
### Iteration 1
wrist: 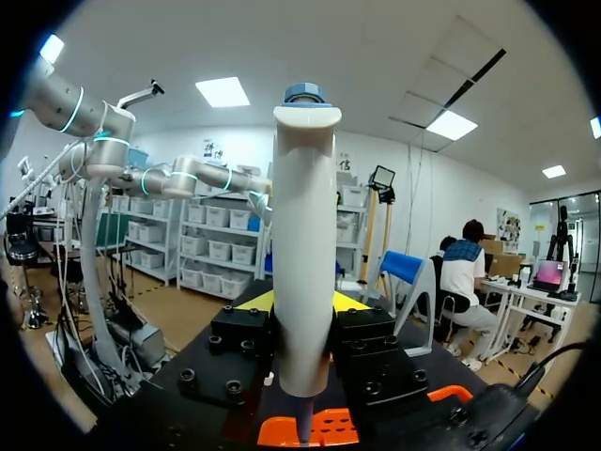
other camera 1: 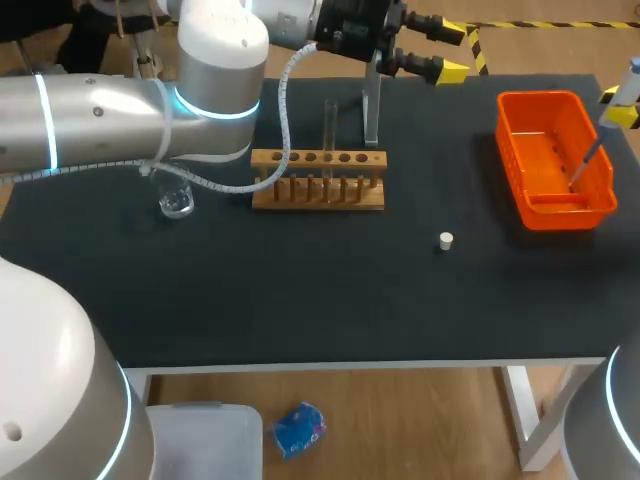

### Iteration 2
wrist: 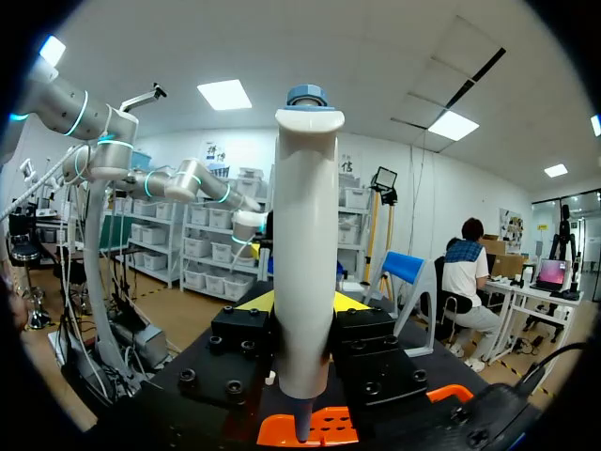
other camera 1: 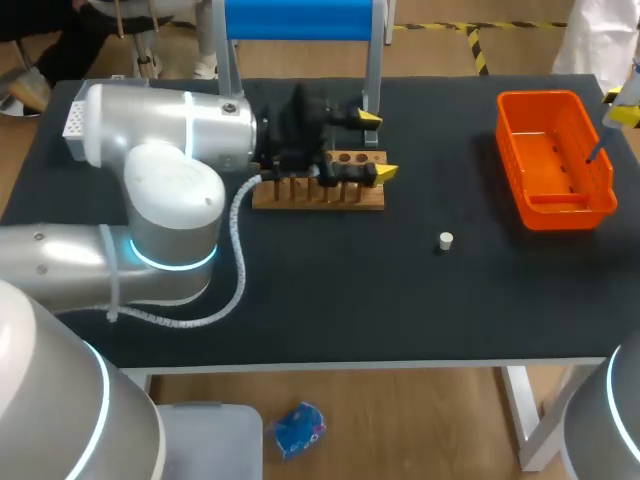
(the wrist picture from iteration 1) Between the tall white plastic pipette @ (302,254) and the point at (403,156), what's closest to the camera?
The tall white plastic pipette @ (302,254).

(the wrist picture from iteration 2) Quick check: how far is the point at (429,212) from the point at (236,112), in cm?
334 centimeters.


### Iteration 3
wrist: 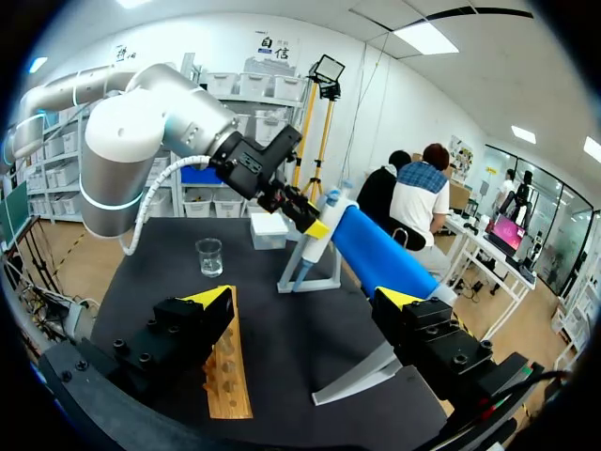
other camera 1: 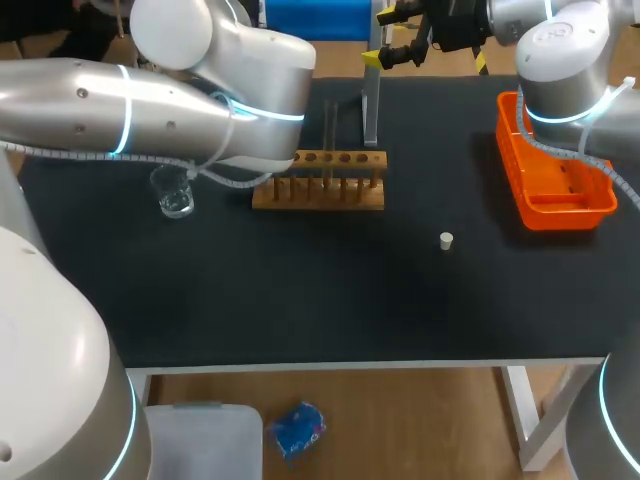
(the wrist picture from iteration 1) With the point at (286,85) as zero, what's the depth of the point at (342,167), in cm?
91 centimeters.

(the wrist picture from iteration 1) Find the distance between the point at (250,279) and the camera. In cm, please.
240 centimeters.

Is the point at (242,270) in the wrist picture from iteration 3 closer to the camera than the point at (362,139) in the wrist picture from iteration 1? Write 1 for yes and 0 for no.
1

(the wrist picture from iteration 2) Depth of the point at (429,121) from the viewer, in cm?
202 centimeters.

